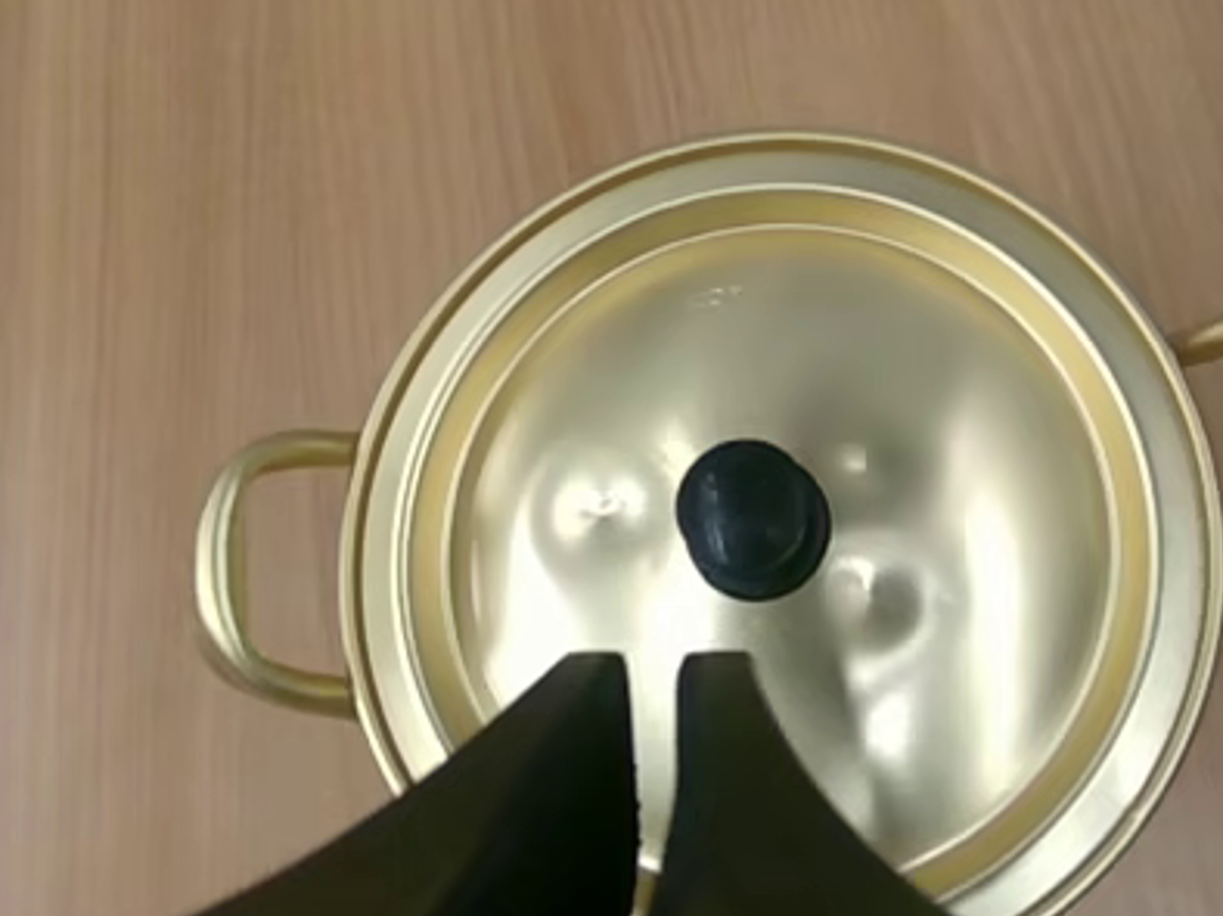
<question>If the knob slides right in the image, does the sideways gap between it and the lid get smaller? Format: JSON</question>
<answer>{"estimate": "yes"}</answer>
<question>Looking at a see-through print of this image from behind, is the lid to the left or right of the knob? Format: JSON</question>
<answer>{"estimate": "left"}</answer>
